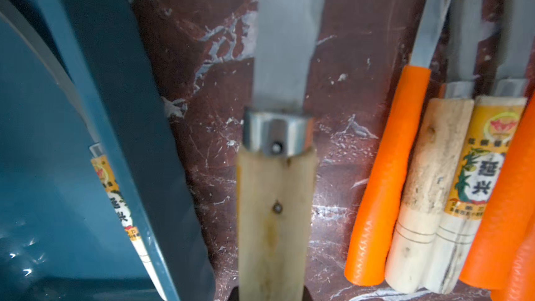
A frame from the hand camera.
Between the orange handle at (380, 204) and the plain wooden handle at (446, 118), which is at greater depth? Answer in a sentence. The orange handle is deeper.
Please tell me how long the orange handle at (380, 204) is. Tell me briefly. 14.3 cm.
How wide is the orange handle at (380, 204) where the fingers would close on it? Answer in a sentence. I'd say 2.1 cm.
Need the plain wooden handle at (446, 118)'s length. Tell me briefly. About 12.5 cm, I think.
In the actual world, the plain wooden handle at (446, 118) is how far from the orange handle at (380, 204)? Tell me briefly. About 5.9 cm apart.
